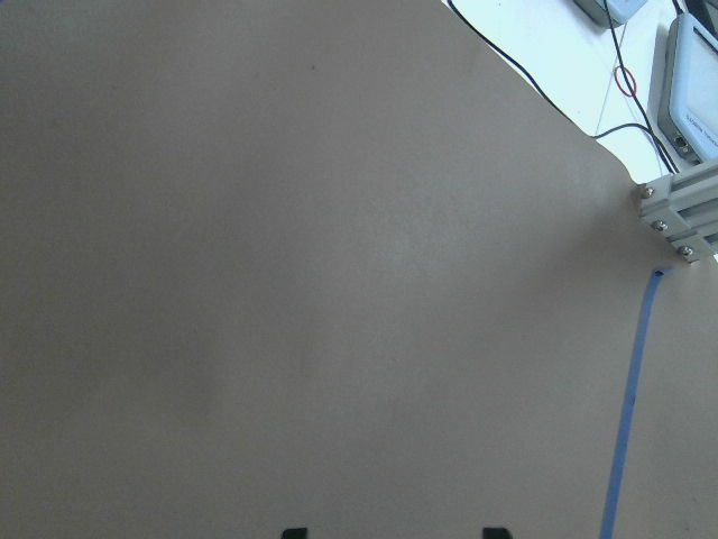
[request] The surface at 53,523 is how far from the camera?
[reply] 7.0 inches
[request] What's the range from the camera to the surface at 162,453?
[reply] 7.8 inches
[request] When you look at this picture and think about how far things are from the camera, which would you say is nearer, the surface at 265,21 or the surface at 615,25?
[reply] The surface at 265,21
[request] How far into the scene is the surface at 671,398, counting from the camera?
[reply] 14.2 inches
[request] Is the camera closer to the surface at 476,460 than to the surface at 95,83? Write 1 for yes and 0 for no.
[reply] 0
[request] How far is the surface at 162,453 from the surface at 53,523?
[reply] 1.6 inches
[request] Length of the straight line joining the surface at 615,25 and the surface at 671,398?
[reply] 20.0 inches
